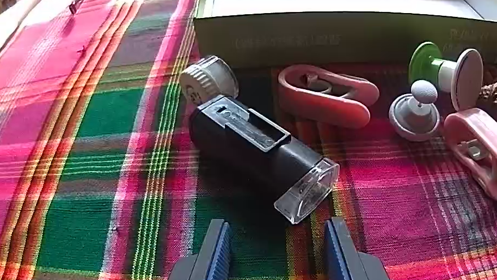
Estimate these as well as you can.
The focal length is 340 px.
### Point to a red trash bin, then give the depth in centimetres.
No red trash bin in this image

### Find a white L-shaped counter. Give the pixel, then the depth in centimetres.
Not in the image

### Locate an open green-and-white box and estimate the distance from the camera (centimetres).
[353, 29], 18.1 cm

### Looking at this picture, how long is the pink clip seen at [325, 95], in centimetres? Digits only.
4.5

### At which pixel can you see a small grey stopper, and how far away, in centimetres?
[413, 111], 14.6 cm

